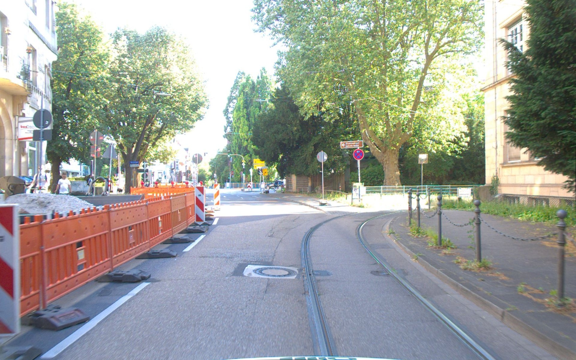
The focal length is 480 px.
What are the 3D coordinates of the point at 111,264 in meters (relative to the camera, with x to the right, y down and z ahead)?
(-2.78, 1.27, 7.42)

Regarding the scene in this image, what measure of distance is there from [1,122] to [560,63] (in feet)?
66.5

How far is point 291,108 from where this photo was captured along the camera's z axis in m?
46.4

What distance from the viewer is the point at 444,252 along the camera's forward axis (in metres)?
9.70

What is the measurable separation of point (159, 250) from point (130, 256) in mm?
2556

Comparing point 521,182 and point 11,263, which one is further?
point 521,182

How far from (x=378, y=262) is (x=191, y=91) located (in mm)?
38211

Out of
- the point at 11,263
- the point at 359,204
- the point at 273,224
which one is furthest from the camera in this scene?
the point at 359,204

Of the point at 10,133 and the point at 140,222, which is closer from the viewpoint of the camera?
the point at 140,222

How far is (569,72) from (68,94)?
119 ft

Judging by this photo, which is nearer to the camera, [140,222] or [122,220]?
[122,220]

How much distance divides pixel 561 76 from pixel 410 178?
121 feet

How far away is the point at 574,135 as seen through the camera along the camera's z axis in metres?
8.37

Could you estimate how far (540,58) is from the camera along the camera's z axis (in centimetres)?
920

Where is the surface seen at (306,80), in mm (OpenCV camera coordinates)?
(963, -6323, 33187)

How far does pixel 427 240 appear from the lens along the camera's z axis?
11.7m

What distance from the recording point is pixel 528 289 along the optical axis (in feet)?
20.5

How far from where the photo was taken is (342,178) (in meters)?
46.0

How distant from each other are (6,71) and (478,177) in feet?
116

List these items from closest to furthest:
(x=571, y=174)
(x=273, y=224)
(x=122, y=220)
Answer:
(x=122, y=220), (x=571, y=174), (x=273, y=224)

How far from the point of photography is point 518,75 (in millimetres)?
10276

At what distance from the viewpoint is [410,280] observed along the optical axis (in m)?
7.82

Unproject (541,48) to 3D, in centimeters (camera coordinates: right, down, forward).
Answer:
(462, -227, 900)
